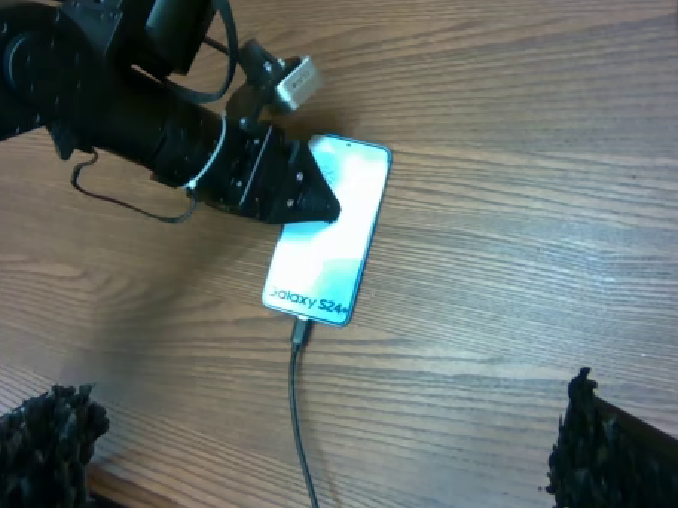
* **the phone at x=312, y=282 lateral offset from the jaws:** Left by 1.7 centimeters
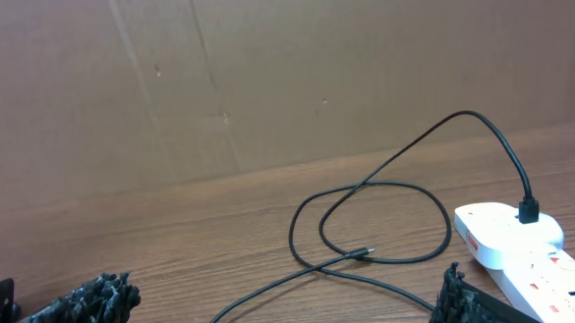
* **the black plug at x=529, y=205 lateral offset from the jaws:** Right by 20.9 centimeters
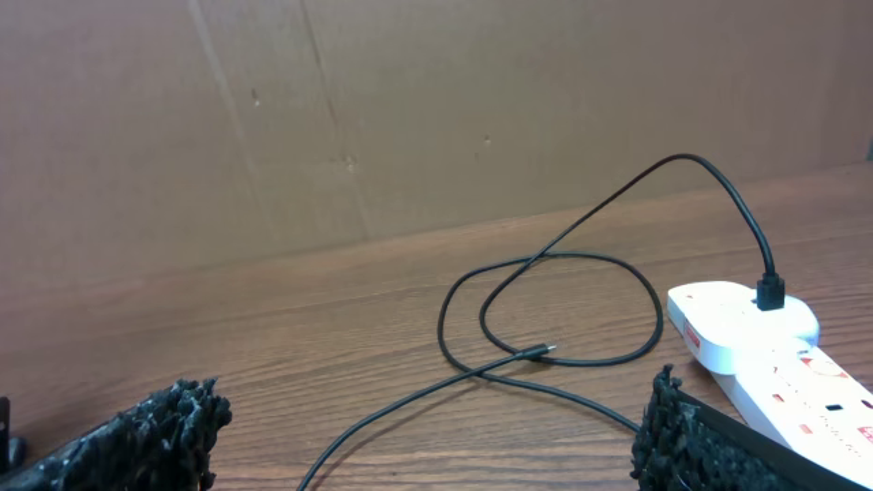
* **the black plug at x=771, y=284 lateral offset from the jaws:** Right by 20.9 centimeters
